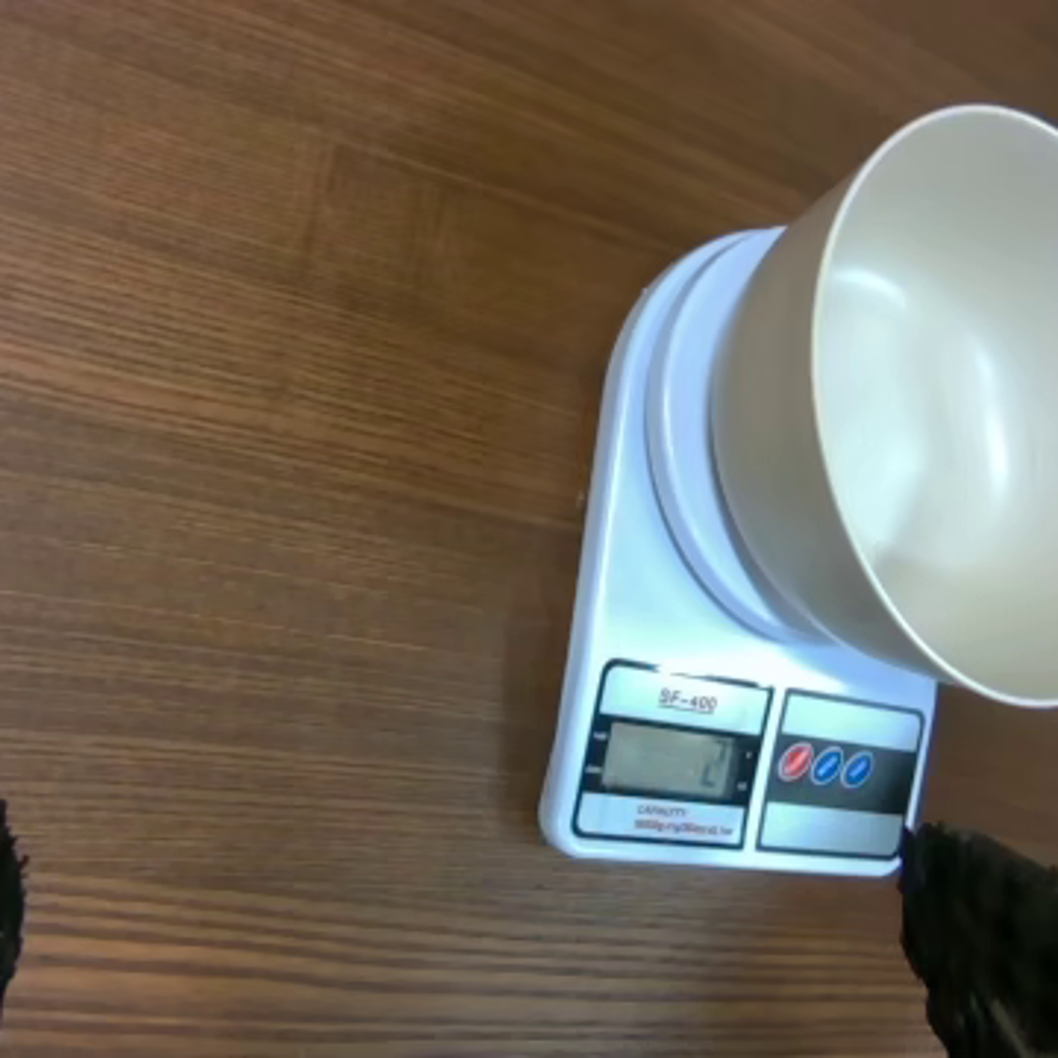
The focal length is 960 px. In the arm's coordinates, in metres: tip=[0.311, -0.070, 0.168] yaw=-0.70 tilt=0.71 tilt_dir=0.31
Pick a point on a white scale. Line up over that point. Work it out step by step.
White scale: at (733, 762)
Spot straight below the gripper: (205, 731)
Error right in the picture ~ 0.166 m
Error up in the picture ~ -0.013 m
Picture right, in the arm's axes = (cos(yaw), sin(yaw)) = (cos(-0.70), sin(-0.70)) = (0.765, -0.644)
Picture up, in the arm's axes = (-sin(yaw), cos(yaw)) = (0.644, 0.765)
Move = error right * picture right + error up * picture up = 0.166 * (0.765, -0.644) + (-0.013) * (0.644, 0.765) = (0.119, -0.117) m
New position = tip + move = (0.311, -0.070) + (0.119, -0.117) = (0.430, -0.187) m
Length of the move = sqrt(0.119**2 + (-0.117)**2) = 0.167 m
Already lined up (within 0.02 m)? 0.167 >= 0.02, so no
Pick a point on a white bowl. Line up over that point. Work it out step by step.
White bowl: at (1012, 386)
Spot straight below the gripper: (205, 731)
Error right in the picture ~ 0.258 m
Error up in the picture ~ 0.114 m
Picture right, in the arm's axes = (cos(yaw), sin(yaw)) = (cos(-0.70), sin(-0.70)) = (0.765, -0.644)
Picture up, in the arm's axes = (-sin(yaw), cos(yaw)) = (0.644, 0.765)
Move = error right * picture right + error up * picture up = 0.258 * (0.765, -0.644) + 0.114 * (0.644, 0.765) = (0.271, -0.079) m
New position = tip + move = (0.311, -0.070) + (0.271, -0.079) = (0.582, -0.149) m
Length of the move = sqrt(0.271**2 + (-0.079)**2) = 0.282 m
Already lined up (within 0.02 m)? 0.282 >= 0.02, so no
